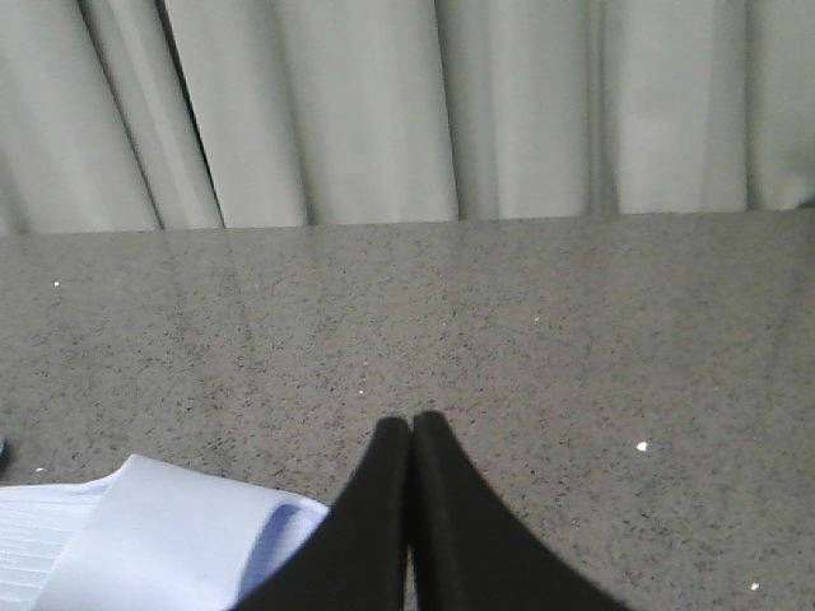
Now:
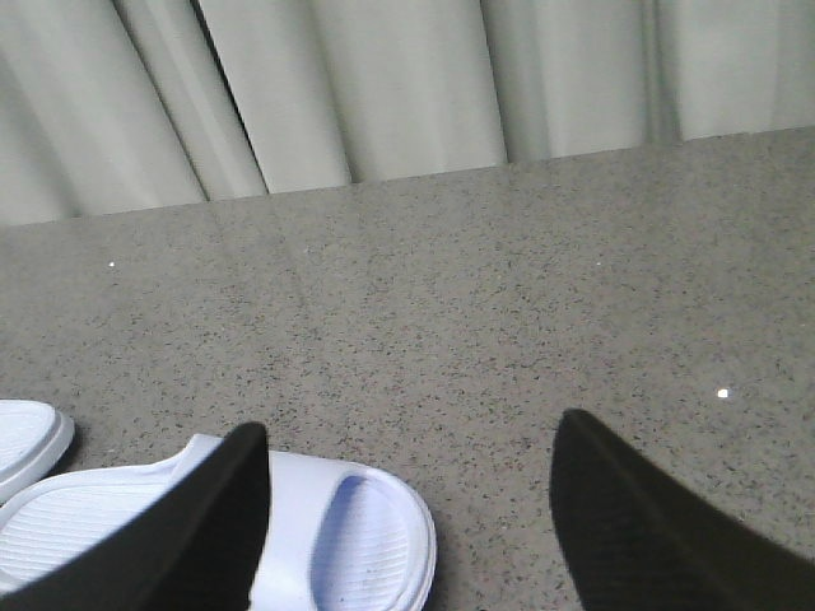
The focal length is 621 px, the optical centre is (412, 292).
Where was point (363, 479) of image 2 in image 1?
[297, 509]
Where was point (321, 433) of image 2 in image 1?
[258, 463]
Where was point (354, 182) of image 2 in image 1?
[311, 224]
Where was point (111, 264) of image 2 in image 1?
[55, 283]
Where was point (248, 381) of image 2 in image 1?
[188, 408]
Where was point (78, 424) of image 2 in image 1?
[7, 440]
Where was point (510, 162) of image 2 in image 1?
[461, 219]
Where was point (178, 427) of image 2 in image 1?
[112, 449]
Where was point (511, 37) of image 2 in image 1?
[470, 104]
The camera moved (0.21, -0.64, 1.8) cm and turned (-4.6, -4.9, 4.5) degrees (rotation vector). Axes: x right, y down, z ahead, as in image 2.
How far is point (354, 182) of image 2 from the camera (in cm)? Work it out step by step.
Same point in image 1: (311, 224)
Lens distortion: small
Corrected for the turn = (311, 224) rotated by (4.6, 4.9, -4.5) degrees = (357, 180)
Disparity in x = 357 − 354 = 3 px, too small to triangulate
Depth ≈ 68.9 cm
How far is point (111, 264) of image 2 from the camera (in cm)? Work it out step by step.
Same point in image 1: (55, 283)
Lens distortion: small
Corrected for the turn = (55, 283) rotated by (4.6, 4.9, -4.5) degrees = (120, 259)
Disparity in x = 120 − 111 = 9 px, too small to triangulate
Depth ≈ 62.0 cm
